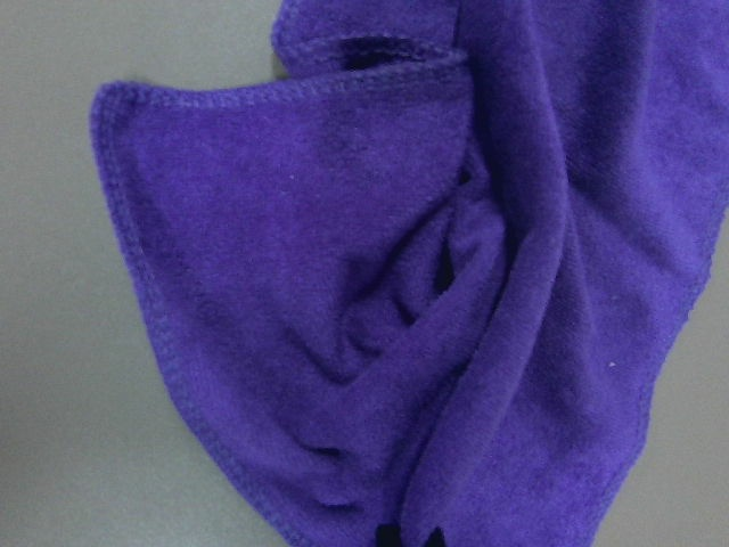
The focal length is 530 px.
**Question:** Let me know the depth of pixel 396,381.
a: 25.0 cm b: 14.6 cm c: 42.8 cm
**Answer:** b

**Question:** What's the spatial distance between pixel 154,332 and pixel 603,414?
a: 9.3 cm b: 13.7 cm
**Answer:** b

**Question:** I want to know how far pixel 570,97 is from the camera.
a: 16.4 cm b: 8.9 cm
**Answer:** a

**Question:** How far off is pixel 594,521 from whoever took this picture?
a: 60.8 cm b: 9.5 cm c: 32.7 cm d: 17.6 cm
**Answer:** d

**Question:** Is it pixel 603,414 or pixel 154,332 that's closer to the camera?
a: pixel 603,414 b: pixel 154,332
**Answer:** b

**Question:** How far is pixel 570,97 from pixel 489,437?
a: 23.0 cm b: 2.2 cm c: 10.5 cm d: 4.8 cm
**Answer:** c

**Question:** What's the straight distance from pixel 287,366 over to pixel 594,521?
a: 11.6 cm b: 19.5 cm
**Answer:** a

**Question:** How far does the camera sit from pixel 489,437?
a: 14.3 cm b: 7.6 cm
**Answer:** a

